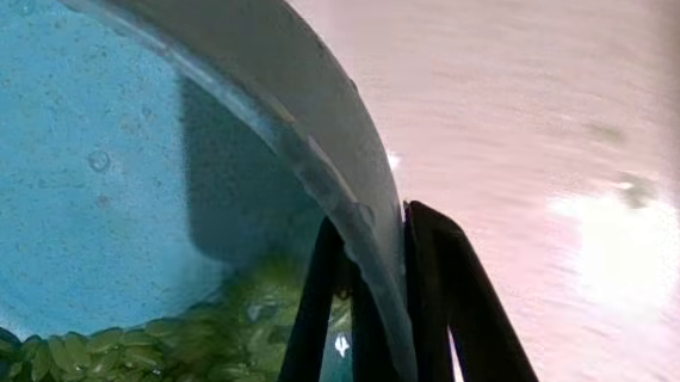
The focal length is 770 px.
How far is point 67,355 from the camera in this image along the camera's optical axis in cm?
17.4

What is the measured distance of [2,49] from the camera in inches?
5.76

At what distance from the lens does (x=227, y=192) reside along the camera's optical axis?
15.8cm

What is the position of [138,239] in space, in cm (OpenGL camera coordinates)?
(-4.4, -1.1, -16.6)

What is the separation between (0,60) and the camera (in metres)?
0.15

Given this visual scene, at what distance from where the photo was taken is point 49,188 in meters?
0.16

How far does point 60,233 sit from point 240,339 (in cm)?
4.6

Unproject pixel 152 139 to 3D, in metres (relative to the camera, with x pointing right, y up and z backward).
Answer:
(-0.038, 0.010, -0.155)

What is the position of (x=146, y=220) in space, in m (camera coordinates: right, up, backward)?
(-0.042, -0.006, -0.164)

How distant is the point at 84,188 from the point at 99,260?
18 mm

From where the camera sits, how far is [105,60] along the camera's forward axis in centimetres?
14.6

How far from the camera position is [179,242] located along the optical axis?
0.17 meters

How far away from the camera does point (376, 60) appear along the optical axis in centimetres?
35.9

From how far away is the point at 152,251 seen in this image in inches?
6.58
